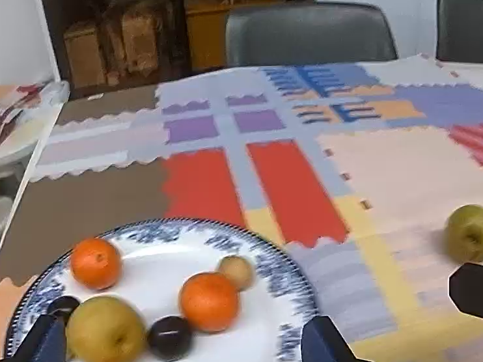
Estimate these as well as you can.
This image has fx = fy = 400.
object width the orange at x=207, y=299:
4 cm
